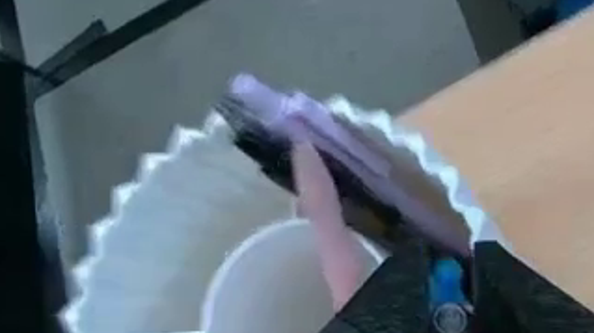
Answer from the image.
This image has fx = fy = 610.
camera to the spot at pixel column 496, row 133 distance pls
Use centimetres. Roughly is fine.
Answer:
26 cm.
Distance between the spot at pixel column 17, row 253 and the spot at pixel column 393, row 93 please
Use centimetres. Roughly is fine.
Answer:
Best guess: 92 cm.
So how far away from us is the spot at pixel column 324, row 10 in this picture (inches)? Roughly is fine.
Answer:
The depth is 55 in.
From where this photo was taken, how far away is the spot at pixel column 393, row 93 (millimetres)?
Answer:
I'd estimate 1246 mm.
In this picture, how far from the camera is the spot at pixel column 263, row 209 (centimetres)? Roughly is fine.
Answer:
19 cm from the camera.
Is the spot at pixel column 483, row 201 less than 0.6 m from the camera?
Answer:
yes
